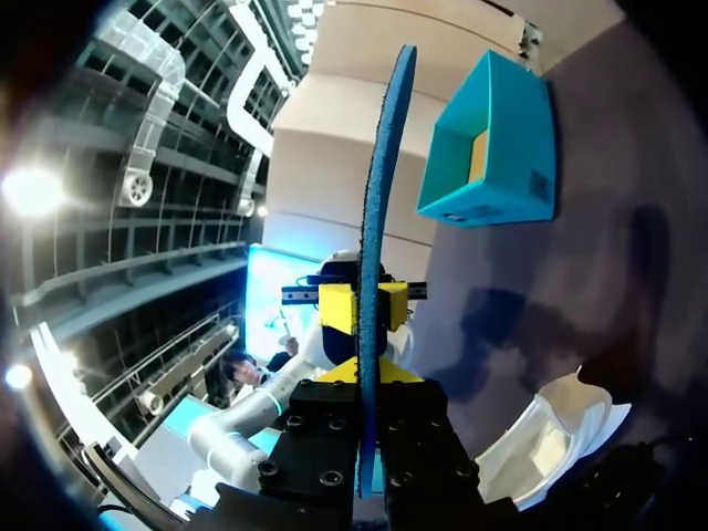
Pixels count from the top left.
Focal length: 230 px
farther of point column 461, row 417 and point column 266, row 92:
point column 266, row 92
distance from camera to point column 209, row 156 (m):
4.0
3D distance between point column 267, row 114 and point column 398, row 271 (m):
6.0
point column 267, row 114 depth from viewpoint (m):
4.8
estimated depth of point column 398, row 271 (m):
2.0
